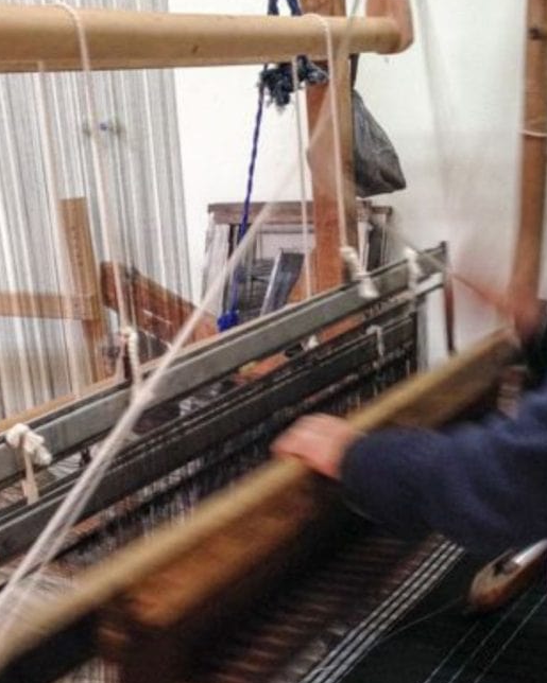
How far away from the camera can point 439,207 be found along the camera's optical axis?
3.08m

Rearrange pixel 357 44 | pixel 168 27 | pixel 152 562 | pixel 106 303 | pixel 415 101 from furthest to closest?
pixel 415 101 → pixel 106 303 → pixel 357 44 → pixel 168 27 → pixel 152 562

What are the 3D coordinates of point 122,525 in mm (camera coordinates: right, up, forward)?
(-170, -208, 1111)

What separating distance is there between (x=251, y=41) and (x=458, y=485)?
2.23 feet

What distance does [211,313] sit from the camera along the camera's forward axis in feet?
9.77

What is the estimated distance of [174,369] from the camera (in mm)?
1187

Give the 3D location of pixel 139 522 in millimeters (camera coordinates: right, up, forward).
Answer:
(-154, -208, 1129)

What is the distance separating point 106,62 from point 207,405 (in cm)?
42

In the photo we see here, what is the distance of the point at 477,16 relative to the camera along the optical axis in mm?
2933

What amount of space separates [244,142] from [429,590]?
236 centimetres

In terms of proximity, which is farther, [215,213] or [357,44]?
[215,213]

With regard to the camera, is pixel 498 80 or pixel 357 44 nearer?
pixel 357 44

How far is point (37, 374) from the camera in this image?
2.85m

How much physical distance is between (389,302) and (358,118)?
997mm

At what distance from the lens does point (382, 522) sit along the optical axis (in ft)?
3.03

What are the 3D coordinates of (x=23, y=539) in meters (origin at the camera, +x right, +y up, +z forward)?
(-0.24, -0.19, 0.93)

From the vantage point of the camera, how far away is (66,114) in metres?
2.68

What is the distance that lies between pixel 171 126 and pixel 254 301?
1.99 feet

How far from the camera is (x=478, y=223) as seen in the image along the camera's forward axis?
6.58ft

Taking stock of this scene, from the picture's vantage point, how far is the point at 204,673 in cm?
84

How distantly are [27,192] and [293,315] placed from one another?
161cm

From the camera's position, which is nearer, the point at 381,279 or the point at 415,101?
the point at 381,279

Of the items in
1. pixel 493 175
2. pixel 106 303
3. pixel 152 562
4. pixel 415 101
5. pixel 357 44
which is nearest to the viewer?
pixel 152 562
